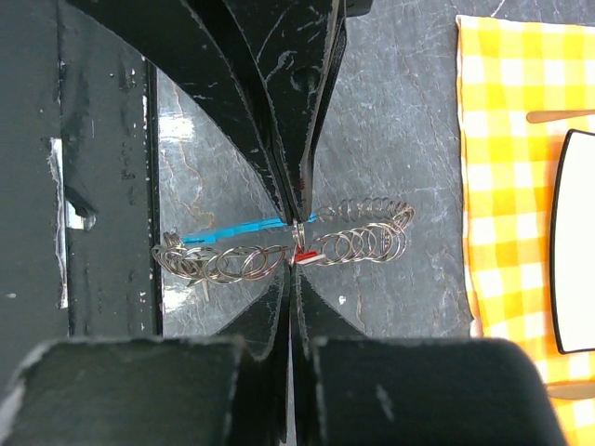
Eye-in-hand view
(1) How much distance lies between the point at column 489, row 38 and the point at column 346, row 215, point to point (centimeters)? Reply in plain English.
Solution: Straight-line distance, the point at column 489, row 38 to the point at column 346, row 215: 22.0 cm.
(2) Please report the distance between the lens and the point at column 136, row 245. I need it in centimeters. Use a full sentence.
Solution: The depth of the point at column 136, row 245 is 28.1 cm.
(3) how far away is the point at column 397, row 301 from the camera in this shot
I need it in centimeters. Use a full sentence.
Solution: Judging by eye, the point at column 397, row 301 is 32.8 cm from the camera.
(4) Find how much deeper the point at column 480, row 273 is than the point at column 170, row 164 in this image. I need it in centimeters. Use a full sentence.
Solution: The range offset of the point at column 480, row 273 beyond the point at column 170, row 164 is 5.0 cm.
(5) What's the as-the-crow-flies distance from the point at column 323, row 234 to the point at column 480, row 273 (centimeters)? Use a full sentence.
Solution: Measured point to point, the point at column 323, row 234 and the point at column 480, row 273 are 15.4 cm apart.
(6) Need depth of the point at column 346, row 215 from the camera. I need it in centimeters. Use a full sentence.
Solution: Relative to the camera, the point at column 346, row 215 sits at a depth of 31.8 cm.
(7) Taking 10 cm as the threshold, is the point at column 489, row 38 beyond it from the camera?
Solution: Yes.
